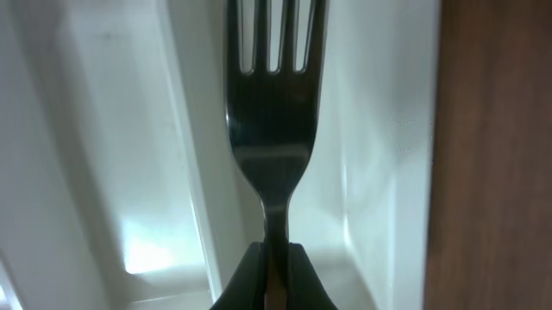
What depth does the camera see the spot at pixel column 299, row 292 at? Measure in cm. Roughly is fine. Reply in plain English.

Seen from the camera, the spot at pixel column 299, row 292 lies at a depth of 6cm.

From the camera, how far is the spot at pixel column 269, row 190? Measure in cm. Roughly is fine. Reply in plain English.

The spot at pixel column 269, row 190 sits 8cm from the camera.

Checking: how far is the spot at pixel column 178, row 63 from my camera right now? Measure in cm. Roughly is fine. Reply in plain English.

The range from the camera to the spot at pixel column 178, row 63 is 16cm.

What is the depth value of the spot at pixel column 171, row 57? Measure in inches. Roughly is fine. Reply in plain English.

Seen from the camera, the spot at pixel column 171, row 57 lies at a depth of 6in.

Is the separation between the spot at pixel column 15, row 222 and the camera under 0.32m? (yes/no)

yes

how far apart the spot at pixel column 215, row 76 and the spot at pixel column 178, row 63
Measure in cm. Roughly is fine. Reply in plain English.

The straight-line distance between the spot at pixel column 215, row 76 and the spot at pixel column 178, row 63 is 2cm.

